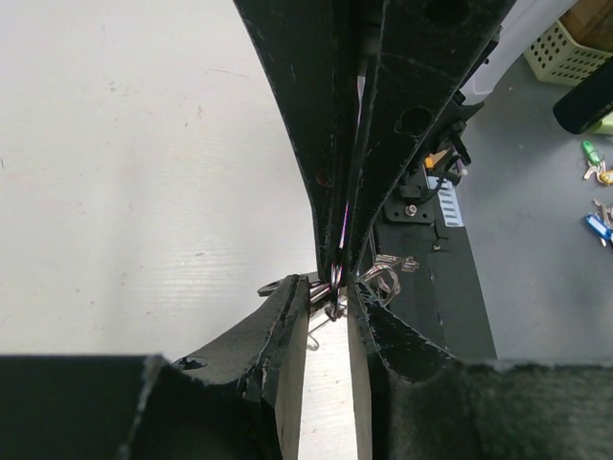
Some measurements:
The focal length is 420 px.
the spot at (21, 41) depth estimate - 0.46 metres
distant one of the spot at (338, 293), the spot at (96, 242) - the spot at (96, 242)
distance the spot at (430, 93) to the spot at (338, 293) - 0.08 metres
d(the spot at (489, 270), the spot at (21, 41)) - 0.59 metres
